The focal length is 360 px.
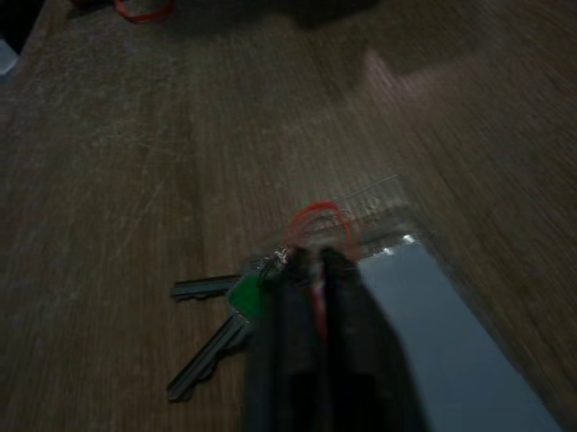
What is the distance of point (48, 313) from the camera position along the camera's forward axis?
0.149 m

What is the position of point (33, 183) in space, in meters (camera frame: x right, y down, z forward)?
(-0.141, -0.019, 0.199)

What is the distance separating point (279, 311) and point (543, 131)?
0.138 metres

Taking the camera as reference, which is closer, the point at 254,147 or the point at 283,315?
the point at 283,315

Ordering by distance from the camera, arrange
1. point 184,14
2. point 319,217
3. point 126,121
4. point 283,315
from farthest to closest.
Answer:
point 184,14 → point 126,121 → point 319,217 → point 283,315

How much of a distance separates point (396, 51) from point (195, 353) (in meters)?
0.182

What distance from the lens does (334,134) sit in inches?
6.76

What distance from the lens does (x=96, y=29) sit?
0.297 metres

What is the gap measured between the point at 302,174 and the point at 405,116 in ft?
0.184

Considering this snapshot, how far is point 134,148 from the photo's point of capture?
0.198 metres

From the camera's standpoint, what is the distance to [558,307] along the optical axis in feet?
0.358

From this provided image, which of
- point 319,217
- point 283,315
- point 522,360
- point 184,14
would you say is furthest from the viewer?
point 184,14

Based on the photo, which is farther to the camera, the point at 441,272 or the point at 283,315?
the point at 441,272

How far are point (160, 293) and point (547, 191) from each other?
152 mm

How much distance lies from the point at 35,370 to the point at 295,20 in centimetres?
24.0

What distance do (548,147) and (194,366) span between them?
158mm

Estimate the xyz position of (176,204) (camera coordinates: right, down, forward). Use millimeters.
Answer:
(-52, -6, 168)

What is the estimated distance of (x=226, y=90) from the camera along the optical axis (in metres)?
0.211

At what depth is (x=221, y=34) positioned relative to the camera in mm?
251

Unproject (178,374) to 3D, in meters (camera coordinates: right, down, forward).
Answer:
(-0.037, 0.054, 0.124)

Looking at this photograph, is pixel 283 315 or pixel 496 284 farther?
pixel 496 284

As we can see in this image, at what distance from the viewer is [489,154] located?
146mm

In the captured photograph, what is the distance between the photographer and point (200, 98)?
0.212 metres
